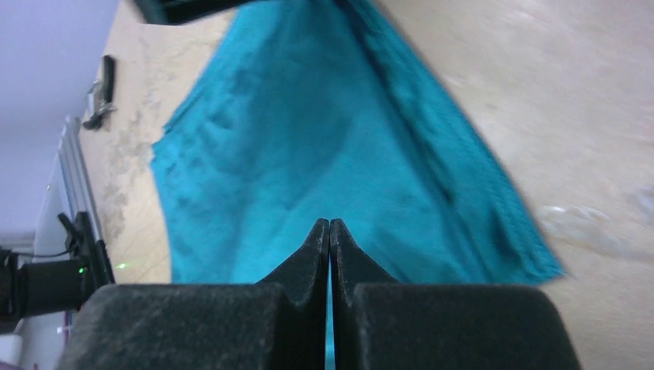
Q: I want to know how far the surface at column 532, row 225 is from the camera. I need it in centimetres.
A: 12.2 cm.
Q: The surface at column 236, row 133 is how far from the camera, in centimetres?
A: 24.5 cm.
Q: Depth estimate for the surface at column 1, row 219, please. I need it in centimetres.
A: 61.2 cm.
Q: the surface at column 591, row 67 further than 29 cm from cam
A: No.
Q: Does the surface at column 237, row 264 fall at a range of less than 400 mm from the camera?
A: Yes.
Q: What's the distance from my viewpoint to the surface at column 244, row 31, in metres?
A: 0.244 m.
